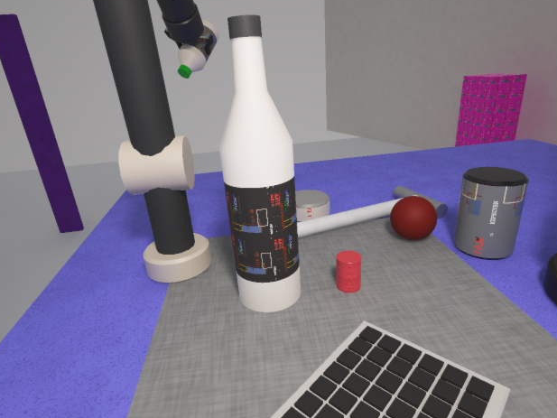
Question: Please report the distance between the lens and the can located at (311, 204). Answer in centimeters. Return JSON.
Answer: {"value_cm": 60.0}

Question: How far from the camera would you say the cylinder located at (348, 271) is in centimeters? Return JSON.
Answer: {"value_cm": 40.7}

Question: Is the spot at (307, 190) in excess of 40 cm from the lens? Return JSON.
Answer: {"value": true}

